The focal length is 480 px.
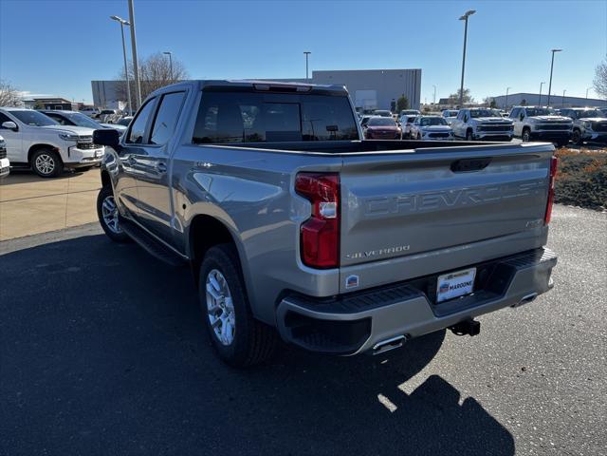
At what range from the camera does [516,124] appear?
982 inches

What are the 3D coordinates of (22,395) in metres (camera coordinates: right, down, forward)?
(-1.82, 1.09, 3.11)

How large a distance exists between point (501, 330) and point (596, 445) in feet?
4.74

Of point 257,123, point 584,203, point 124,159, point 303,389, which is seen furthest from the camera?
point 584,203

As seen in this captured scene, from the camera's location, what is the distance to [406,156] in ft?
8.27

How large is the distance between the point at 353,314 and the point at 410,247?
1.78ft

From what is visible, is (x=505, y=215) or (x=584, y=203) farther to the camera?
(x=584, y=203)

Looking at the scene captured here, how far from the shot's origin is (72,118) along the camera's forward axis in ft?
53.2

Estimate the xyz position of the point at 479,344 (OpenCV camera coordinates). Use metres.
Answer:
(1.39, 0.92, 3.80)

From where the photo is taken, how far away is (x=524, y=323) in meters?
4.14

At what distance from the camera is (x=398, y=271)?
2.66 meters

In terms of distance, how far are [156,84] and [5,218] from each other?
115ft

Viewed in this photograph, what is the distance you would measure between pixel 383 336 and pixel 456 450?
74 centimetres

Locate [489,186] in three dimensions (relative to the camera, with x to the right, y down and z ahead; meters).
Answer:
(1.14, -0.25, 2.93)

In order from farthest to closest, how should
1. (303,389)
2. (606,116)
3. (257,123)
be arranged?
(606,116), (257,123), (303,389)

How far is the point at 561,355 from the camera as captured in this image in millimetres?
3592

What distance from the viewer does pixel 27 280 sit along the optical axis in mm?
5277

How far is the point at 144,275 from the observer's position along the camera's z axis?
214 inches

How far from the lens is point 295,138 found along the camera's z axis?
463cm

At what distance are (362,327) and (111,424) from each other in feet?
5.29

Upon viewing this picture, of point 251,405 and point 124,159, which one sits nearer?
point 251,405

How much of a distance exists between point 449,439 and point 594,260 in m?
4.21

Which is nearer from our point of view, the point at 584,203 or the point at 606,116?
the point at 584,203
